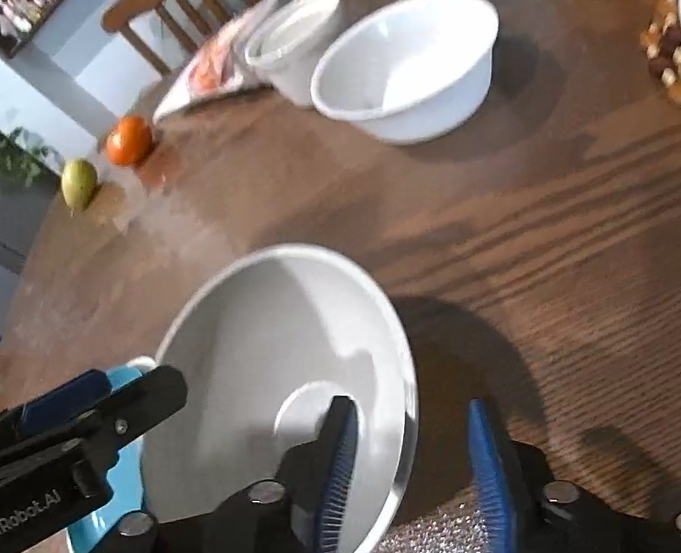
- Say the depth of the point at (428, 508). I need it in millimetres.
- 164 millimetres.
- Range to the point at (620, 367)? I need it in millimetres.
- 146 millimetres.
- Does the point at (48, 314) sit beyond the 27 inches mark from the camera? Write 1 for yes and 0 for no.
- 0
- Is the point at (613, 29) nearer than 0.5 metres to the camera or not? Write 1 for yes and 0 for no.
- 1
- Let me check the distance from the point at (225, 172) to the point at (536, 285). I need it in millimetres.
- 275 millimetres.
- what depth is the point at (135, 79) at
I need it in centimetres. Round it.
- 137 centimetres.
